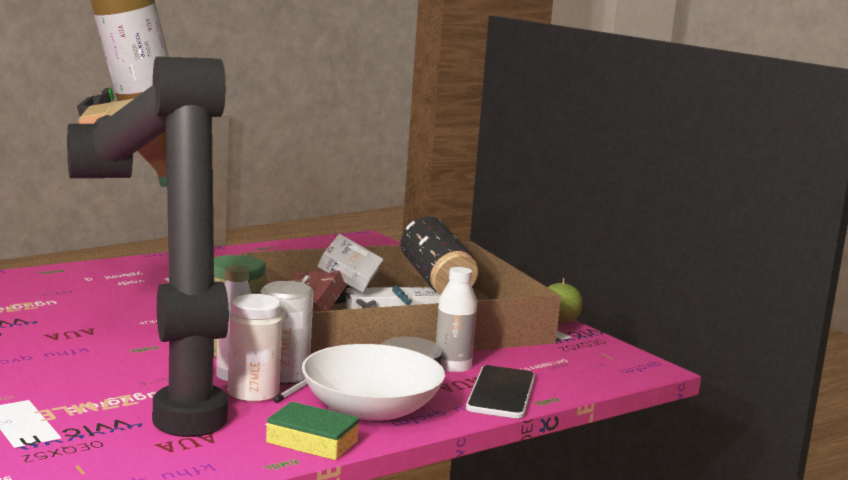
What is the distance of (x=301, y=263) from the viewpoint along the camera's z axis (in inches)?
70.60

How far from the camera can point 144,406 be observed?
1351 millimetres

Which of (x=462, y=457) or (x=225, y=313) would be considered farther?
(x=462, y=457)

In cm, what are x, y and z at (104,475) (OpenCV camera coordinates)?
(-33.5, 24.7, 117.7)

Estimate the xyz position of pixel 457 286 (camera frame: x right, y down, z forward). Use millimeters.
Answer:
(45, 63, 1512)

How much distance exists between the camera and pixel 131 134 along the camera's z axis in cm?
129.7

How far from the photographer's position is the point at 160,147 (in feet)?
5.426

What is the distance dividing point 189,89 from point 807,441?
3.700ft

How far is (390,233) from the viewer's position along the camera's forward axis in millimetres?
5094

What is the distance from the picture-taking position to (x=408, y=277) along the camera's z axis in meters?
1.878

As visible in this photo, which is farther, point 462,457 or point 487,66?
point 462,457

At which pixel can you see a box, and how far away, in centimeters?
(351, 262), 167.5 centimeters

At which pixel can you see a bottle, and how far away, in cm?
(457,321), 151.3 cm

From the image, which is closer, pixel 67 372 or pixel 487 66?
pixel 67 372

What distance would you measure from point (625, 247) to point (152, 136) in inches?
39.84

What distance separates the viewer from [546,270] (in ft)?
7.281

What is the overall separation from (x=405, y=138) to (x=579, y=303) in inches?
152.50

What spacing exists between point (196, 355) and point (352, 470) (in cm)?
21.9

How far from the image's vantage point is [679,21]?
4530mm
